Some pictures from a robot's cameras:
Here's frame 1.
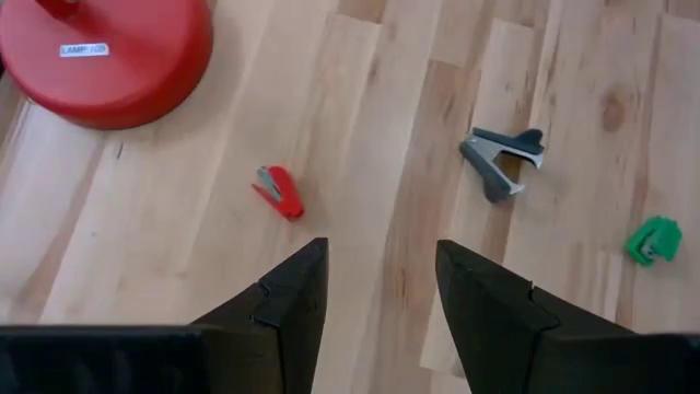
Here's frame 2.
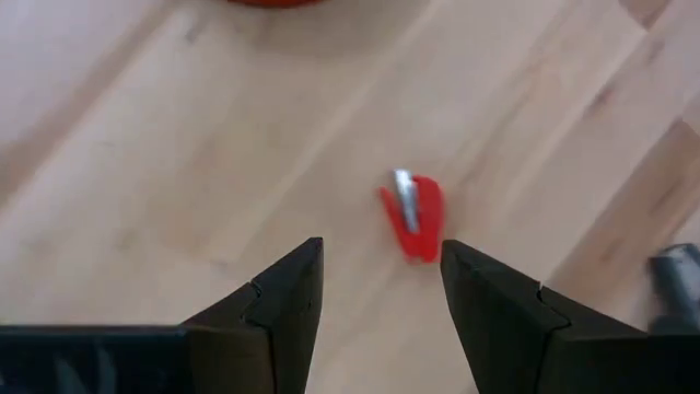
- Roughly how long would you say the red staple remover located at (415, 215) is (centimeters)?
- Approximately 4.4 centimeters.
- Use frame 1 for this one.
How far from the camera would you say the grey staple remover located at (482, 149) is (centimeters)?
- Approximately 25.8 centimeters.
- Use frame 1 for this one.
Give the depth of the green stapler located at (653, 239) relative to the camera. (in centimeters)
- That's 24.8 centimeters.
